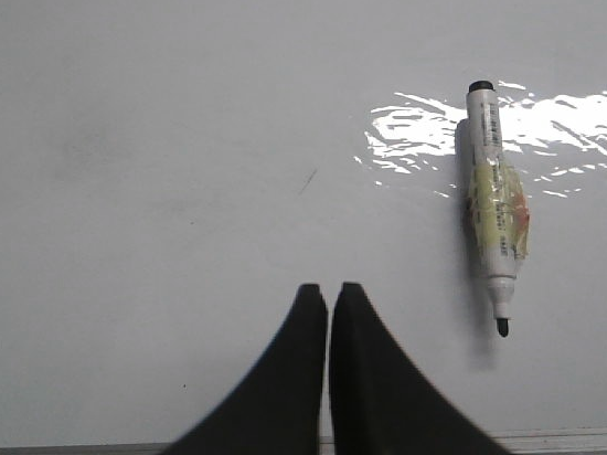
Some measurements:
What left-right and up-down translation of the end effector aligns it with the whiteboard near [196, 91], leaving depth alone?
[A] 76 mm to the right; 1 mm up
[B] 76 mm to the left; 1 mm up
=> [B]
Please report the distance between the fingertips and the light glare near [572, 118].
[A] 241 mm
[B] 350 mm
=> [A]
How far forward must the end effector still travel before its fingertips draw even with the whiteboard near [196, 91]?
[A] 225 mm
[B] 626 mm
[C] 375 mm
[D] 1045 mm
=> [A]
